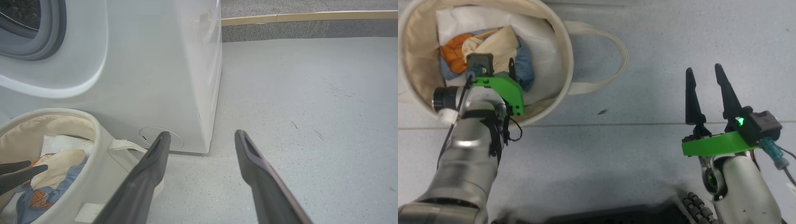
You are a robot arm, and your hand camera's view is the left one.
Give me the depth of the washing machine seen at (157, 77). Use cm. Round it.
24 cm
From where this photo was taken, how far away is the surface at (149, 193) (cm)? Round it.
7 cm
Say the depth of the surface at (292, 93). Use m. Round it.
0.56 m
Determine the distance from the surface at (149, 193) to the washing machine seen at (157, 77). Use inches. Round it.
8 in
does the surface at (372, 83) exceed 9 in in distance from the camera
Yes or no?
yes
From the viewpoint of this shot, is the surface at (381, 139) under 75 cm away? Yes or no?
yes
